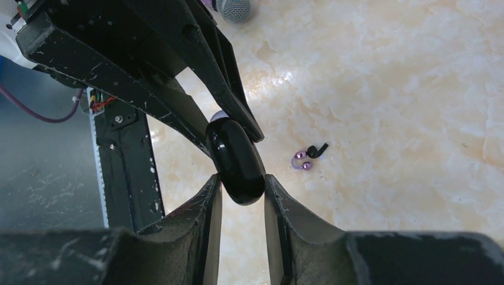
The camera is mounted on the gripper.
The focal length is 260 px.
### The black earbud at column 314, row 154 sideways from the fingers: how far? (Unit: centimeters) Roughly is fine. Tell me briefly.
9 cm right, approximately.

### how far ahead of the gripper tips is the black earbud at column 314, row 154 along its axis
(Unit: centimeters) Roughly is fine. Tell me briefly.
Looks like 14 cm.

